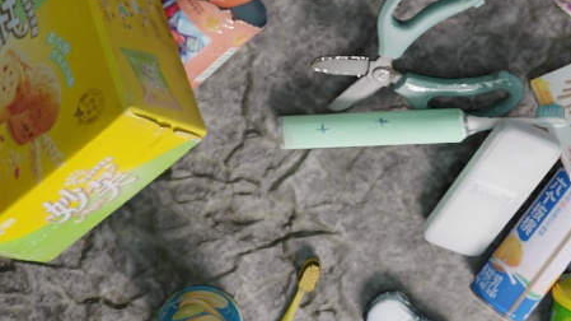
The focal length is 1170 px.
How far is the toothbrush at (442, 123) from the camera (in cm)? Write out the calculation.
Edge pixels: (279, 132), (568, 120)
Physical size across the line of sight ≈ 22.3 cm
Size in pixels = √((568 - 279)² + (132 - 120)²) = 289 px
Distance from the camera = focal length × physical size / size in pixels = 1170 × 22.3 / 289 = 90.3 cm
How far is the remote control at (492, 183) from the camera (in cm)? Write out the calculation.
Edge pixels: (539, 127), (443, 248)
Physical size across the line of sight ≈ 12.1 cm
Size in pixels = √((539 - 443)² + (248 - 127)²) = 154 px
Distance from the camera = focal length × physical size / size in pixels = 1170 × 12.1 / 154 = 91.9 cm
